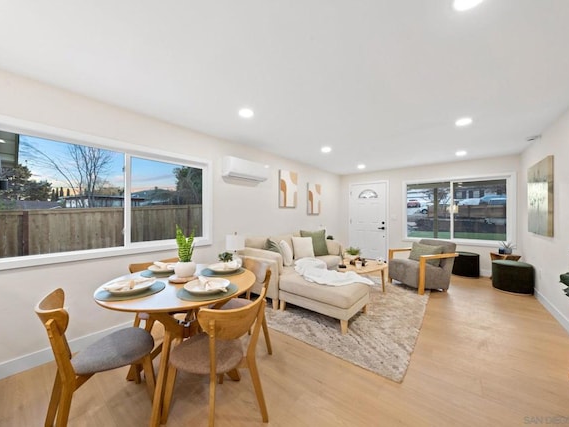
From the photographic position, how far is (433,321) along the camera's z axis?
275 centimetres

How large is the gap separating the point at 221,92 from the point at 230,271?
1631 millimetres

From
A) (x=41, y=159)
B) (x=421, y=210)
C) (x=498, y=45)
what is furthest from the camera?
(x=421, y=210)

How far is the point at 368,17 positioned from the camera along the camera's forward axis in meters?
1.33

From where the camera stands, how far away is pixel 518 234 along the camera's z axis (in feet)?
14.5

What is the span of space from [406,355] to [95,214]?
3.27 meters

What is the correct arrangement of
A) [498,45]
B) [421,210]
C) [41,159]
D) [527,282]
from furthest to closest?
[421,210]
[527,282]
[41,159]
[498,45]

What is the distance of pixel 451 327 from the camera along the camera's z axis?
261cm

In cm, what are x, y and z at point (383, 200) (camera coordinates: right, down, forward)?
(244, -32, 587)

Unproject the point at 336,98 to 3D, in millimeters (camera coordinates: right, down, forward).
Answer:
(498, -1116, 2285)

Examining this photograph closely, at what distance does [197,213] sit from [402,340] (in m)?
2.87

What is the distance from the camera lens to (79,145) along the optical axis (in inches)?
88.4

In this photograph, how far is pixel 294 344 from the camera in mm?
2259

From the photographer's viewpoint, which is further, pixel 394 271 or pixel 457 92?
pixel 394 271

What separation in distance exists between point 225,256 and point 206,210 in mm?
967

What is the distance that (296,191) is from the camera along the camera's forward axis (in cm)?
490

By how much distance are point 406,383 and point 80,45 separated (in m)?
3.28

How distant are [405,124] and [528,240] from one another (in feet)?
9.87

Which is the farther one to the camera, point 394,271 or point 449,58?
point 394,271

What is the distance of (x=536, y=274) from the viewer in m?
3.48

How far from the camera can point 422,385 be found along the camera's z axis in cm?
174

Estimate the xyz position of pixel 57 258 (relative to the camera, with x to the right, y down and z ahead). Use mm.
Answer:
(-1994, 394, 1999)

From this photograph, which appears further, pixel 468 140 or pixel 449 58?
pixel 468 140
